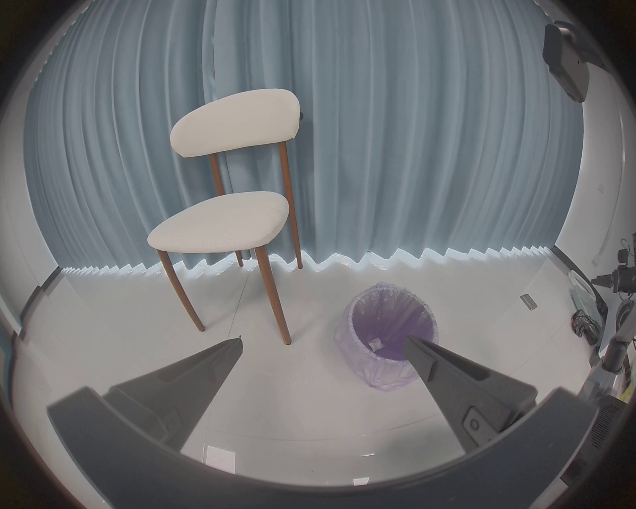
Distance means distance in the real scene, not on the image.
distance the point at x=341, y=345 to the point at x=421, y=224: 74cm
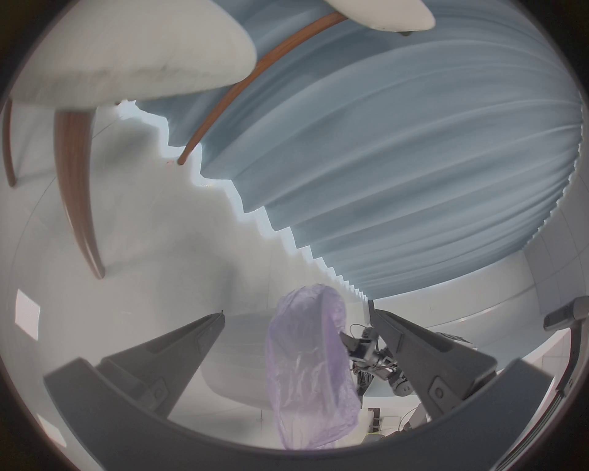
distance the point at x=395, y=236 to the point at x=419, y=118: 62cm
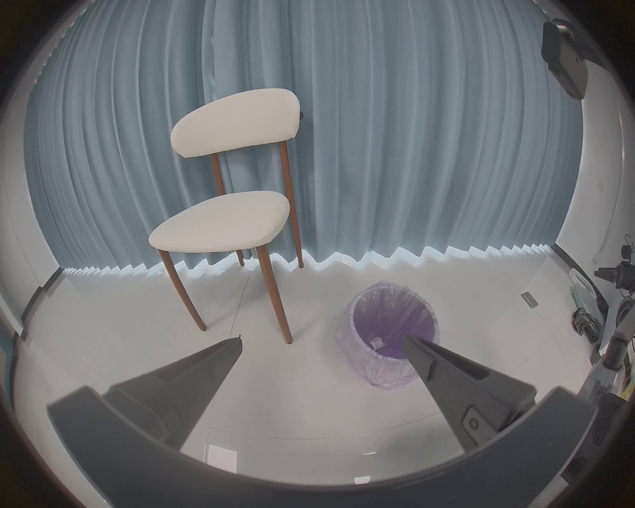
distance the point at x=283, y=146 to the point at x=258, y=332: 71cm
